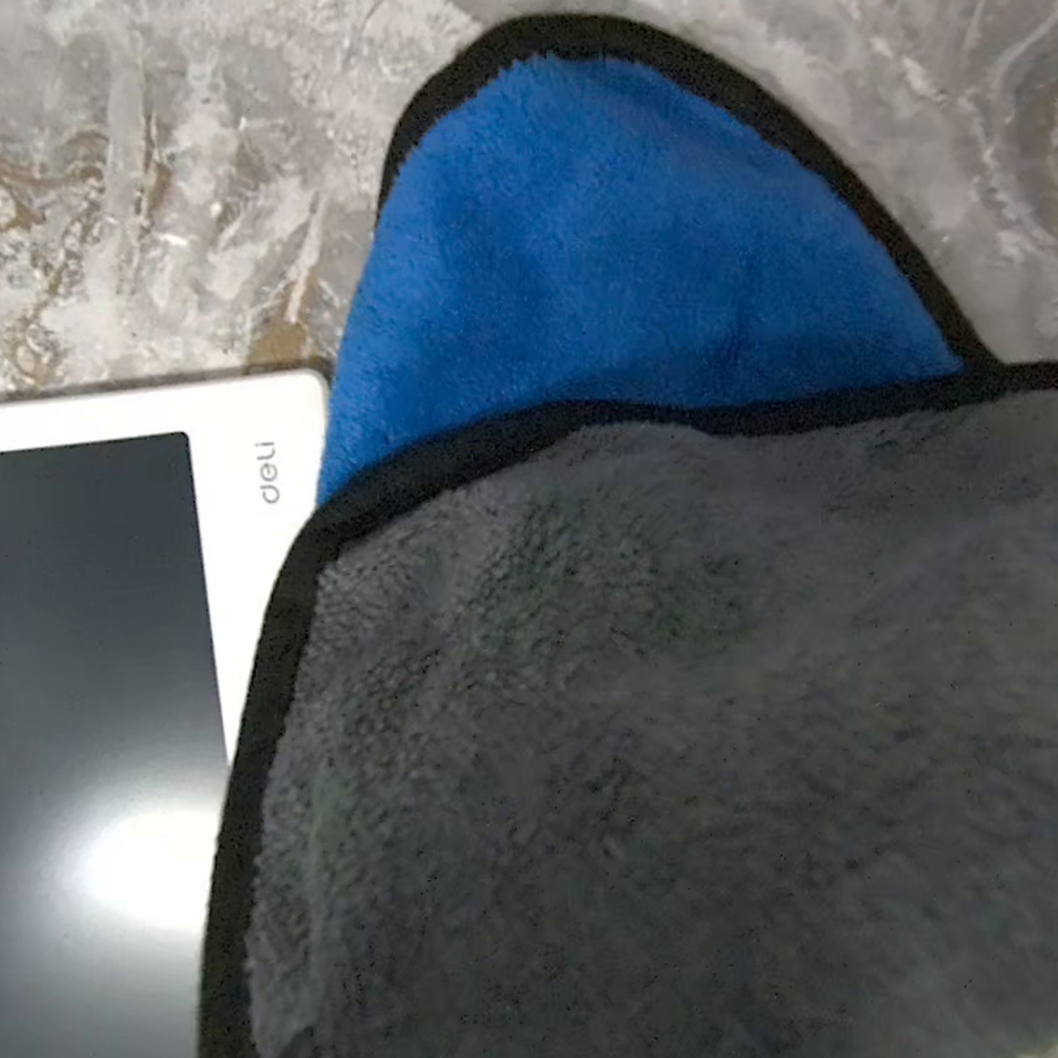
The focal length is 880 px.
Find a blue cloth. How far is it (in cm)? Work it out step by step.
Position in the image: (606, 251)
Opposite edges: (568, 58), (635, 401)
Size in the image = sqrt((635 - 568)**2 + (401 - 58)**2) = 349 px
True size ~ 6.0 cm
Distance = focal length * true size / size in the image = 880 * 6.0 / 349 = 15.1 cm
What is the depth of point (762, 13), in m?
0.16
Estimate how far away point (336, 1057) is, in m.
0.09
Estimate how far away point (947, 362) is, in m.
0.15
